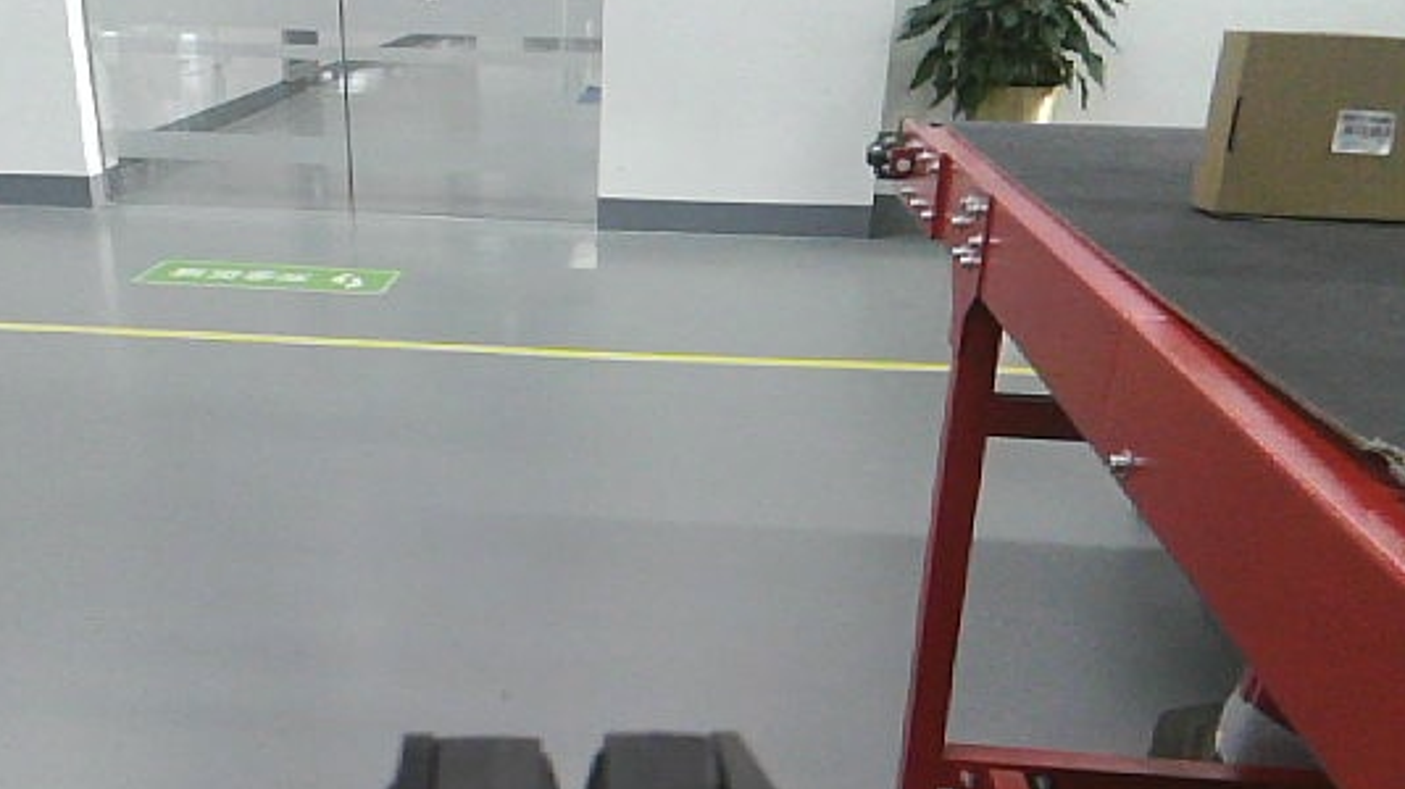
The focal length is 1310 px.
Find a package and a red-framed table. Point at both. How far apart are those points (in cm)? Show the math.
Package: pixel (1311, 124), depth ≈ 101.6 cm
Red-framed table: pixel (1201, 393), depth ≈ 70.7 cm
Gap across the image ≈ 32.6 cm
Depth gap = 101.6 - 70.7 = 30.9 cm
Distance = sqrt(gap across the image^2 + depth gap^2) = sqrt(32.6^2 + 30.9^2) = 44.9 cm
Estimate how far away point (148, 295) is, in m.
3.598
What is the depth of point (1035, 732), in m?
1.710
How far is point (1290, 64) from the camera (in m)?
1.008
